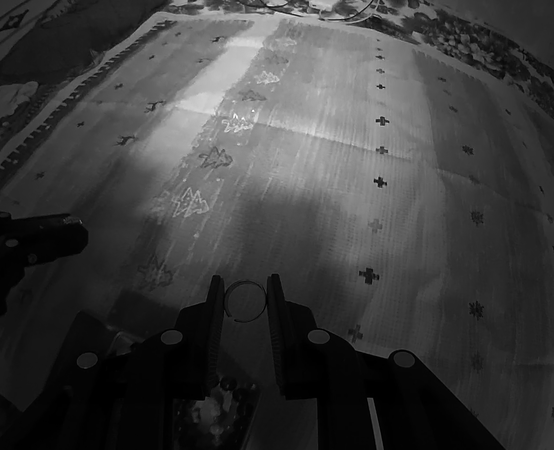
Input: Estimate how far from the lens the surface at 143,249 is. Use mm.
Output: Maybe 252 mm.
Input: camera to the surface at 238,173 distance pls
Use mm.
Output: It's roughly 304 mm from the lens.
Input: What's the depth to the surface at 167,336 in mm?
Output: The depth is 76 mm.
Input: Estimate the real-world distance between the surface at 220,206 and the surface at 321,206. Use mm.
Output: 103 mm or so.
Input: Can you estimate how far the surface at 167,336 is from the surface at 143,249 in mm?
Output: They're about 202 mm apart.
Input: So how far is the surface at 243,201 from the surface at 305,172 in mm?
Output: Best guess: 78 mm.
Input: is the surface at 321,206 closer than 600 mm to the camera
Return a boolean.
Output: true
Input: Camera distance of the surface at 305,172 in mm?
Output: 308 mm from the camera.
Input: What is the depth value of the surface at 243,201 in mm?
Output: The surface at 243,201 sits about 285 mm away.
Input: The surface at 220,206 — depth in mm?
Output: Approximately 280 mm.
